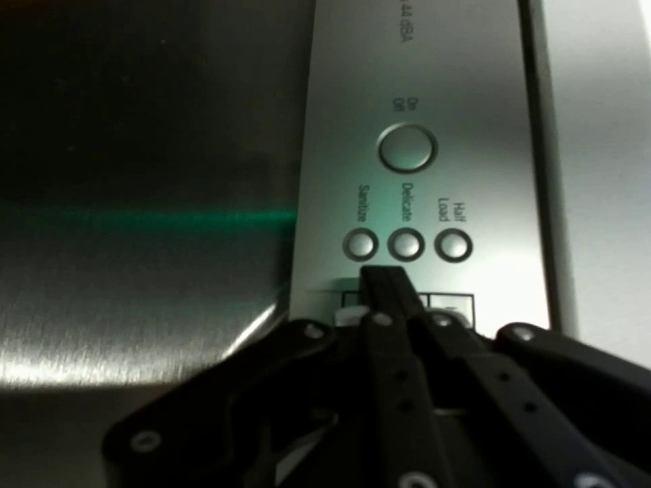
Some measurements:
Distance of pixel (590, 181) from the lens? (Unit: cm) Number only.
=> 19.6
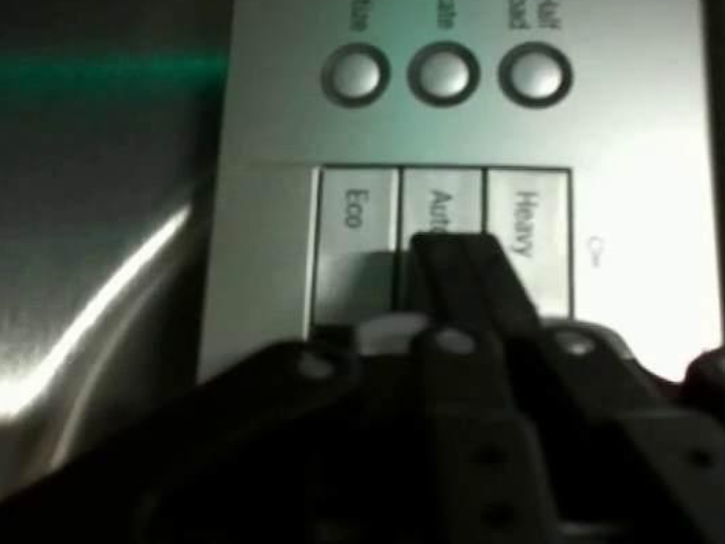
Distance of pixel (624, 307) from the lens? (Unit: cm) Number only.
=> 18.0
